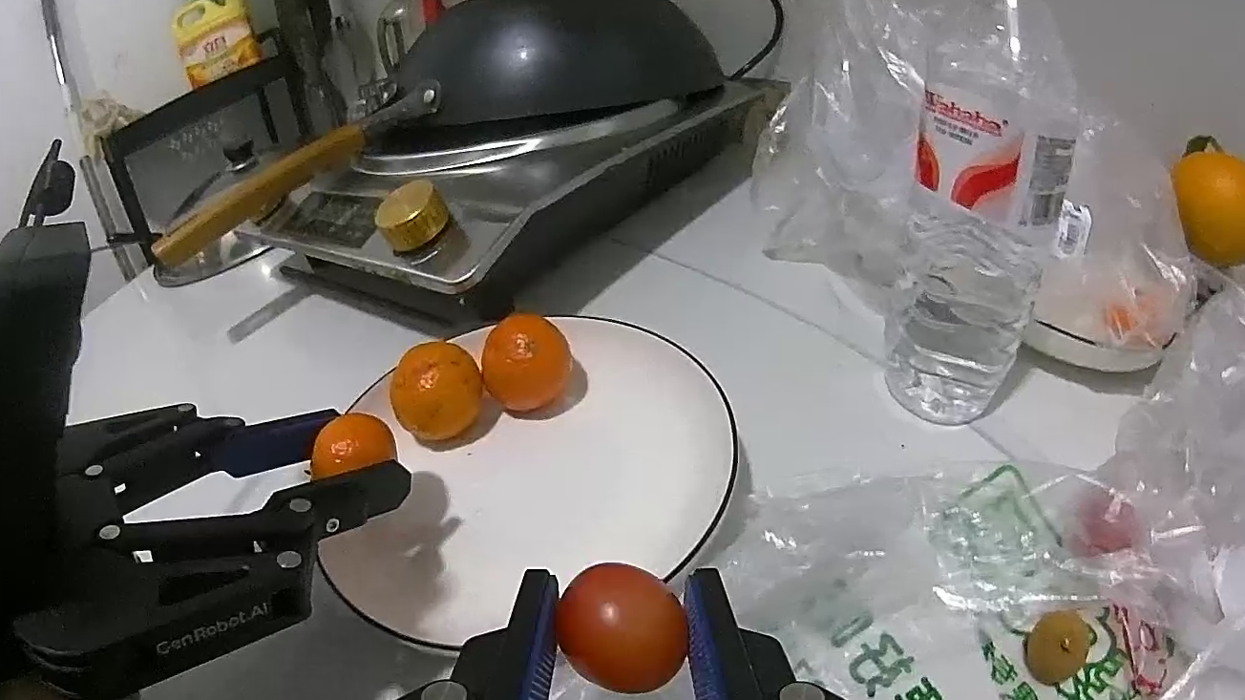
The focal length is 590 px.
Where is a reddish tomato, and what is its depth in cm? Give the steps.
Pixel: (619, 623)
Edges: (579, 672), (665, 586)
Size in pixels = √((665 - 579)² + (672 - 586)²) = 122 px
Real size ≈ 2.4 cm
Distance from the camera = focal length × real size / size in pixels = 590 × 2.4 / 122 = 11.6 cm
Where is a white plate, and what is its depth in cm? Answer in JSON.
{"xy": [624, 472], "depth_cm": 24.4}
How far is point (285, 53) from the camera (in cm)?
75.3
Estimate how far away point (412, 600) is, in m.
0.197
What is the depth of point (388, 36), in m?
0.630
